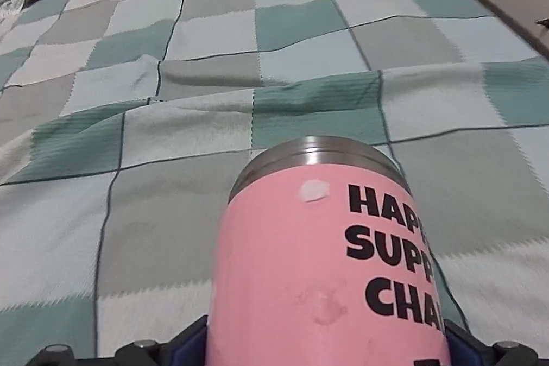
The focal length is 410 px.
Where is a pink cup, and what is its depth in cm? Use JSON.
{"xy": [309, 296], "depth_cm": 11.3}
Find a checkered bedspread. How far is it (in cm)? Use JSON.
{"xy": [168, 89], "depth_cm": 32.1}
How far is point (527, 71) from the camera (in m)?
0.342
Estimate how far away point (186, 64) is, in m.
0.352
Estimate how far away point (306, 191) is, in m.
0.137
